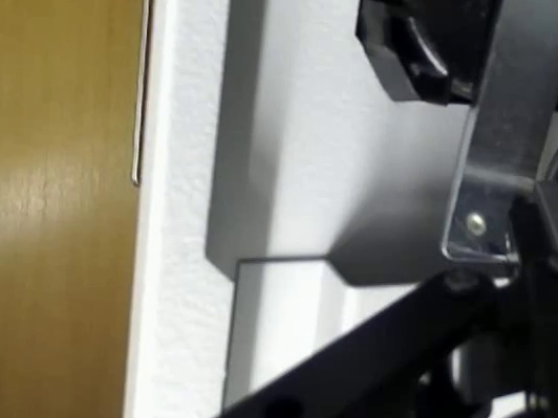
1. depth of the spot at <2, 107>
165 cm
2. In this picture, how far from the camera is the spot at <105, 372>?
178 cm
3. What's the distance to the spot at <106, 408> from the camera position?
180 cm
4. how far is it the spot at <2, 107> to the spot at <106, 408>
71 cm
